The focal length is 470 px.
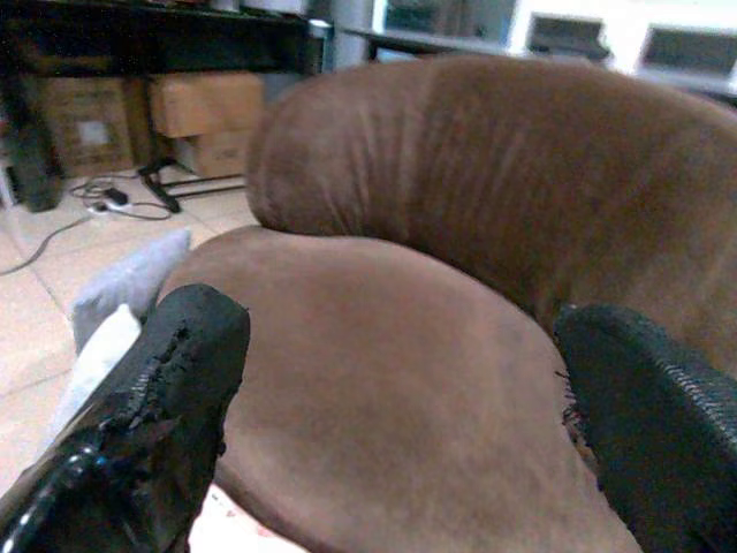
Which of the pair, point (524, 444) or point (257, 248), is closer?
point (524, 444)

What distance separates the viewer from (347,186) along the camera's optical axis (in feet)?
2.86

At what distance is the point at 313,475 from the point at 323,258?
0.39m

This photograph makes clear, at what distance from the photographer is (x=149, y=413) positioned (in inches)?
2.70

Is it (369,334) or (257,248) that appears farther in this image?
(257,248)

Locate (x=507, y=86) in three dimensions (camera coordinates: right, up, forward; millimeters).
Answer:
(233, 309, 782)

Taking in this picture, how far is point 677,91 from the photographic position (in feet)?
2.13

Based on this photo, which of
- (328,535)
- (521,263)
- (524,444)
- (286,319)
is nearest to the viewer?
(328,535)

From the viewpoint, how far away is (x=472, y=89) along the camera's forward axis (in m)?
0.81

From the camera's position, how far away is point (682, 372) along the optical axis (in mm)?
71

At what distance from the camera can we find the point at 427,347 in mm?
588

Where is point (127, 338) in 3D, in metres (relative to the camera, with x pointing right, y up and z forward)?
(-0.321, -0.089, 0.623)

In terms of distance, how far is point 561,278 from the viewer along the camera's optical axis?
0.67m

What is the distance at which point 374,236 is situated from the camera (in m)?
0.91

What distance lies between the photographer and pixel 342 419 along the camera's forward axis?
0.48 metres

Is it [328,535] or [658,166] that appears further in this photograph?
[658,166]

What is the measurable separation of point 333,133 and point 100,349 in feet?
1.68

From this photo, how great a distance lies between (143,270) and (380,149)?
45.6 cm

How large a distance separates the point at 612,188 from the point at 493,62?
1.122ft

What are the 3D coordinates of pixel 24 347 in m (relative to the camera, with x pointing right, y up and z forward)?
(-0.786, -0.173, 1.069)

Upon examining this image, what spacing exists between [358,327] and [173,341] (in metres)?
0.53

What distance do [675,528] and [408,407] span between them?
44.4 centimetres

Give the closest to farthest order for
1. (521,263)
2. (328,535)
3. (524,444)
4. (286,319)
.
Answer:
1. (328,535)
2. (524,444)
3. (286,319)
4. (521,263)
